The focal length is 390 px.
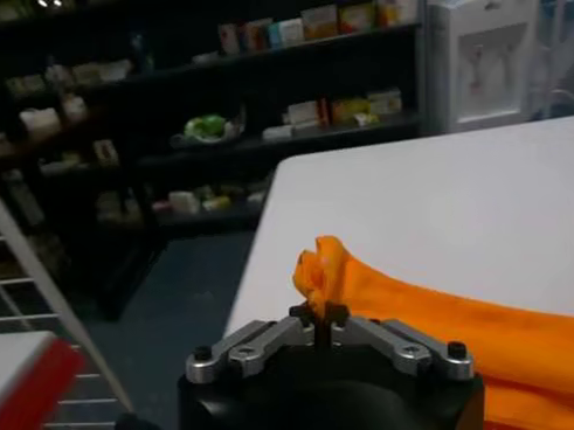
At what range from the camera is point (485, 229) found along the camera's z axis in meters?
0.371

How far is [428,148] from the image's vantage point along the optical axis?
1.831ft

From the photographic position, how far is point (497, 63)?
1411mm

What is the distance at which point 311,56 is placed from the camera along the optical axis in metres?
1.776

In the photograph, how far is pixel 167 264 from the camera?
1974mm

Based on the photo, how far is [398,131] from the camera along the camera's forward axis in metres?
1.724

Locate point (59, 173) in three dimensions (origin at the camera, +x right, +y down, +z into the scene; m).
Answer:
(-1.143, -0.208, 1.954)

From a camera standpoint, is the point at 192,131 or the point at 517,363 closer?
the point at 517,363

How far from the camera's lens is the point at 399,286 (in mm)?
278

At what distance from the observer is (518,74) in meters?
1.422

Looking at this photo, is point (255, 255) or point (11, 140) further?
point (11, 140)

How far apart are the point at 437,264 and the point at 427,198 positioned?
0.123 meters

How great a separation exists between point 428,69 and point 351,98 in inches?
14.35

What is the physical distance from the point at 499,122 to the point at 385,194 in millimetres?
1310

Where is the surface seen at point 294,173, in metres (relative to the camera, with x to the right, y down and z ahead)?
(0.011, -0.063, 0.583)

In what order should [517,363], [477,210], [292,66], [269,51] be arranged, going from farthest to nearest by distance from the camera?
[292,66] > [269,51] > [477,210] > [517,363]

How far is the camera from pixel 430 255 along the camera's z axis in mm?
356

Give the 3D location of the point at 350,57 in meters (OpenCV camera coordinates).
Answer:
(0.292, -0.722, 1.759)

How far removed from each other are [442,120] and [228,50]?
3.302 feet

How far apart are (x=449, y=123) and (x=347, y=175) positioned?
1196mm

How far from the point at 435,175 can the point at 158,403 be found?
1199 mm

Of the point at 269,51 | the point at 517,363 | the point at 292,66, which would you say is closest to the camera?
the point at 517,363
